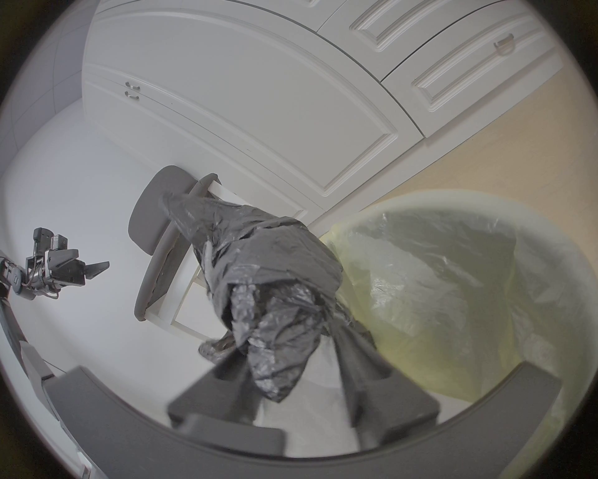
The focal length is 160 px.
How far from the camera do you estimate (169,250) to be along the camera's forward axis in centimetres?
26.9

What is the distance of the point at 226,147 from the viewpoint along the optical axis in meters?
0.481

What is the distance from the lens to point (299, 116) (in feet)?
1.198

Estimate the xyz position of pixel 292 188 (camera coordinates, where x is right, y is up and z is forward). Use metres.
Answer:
(-0.023, 0.183, 0.558)

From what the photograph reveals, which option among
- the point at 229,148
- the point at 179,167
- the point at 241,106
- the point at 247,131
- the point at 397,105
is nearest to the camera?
the point at 397,105

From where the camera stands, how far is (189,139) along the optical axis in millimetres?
472

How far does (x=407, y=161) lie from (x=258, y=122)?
0.439 metres

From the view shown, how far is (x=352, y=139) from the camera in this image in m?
0.380

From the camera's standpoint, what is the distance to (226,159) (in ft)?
1.701

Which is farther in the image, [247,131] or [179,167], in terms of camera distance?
[179,167]

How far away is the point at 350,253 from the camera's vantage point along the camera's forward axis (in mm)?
133

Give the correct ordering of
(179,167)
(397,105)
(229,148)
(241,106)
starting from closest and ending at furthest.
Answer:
(397,105) < (241,106) < (229,148) < (179,167)

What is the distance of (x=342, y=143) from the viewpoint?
1.302 ft

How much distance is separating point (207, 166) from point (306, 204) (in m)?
0.426

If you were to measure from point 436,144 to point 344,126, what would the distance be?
0.258 m

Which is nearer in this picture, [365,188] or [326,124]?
[326,124]

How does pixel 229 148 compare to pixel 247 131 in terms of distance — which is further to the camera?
pixel 229 148

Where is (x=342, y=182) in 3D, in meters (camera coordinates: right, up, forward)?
(0.140, 0.183, 0.492)

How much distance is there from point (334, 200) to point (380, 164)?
0.199 meters

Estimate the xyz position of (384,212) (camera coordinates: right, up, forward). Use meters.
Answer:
(0.056, 0.018, 0.098)

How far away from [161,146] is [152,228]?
14.20 inches

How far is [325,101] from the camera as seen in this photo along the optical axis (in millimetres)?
320

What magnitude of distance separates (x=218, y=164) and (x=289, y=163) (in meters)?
0.284
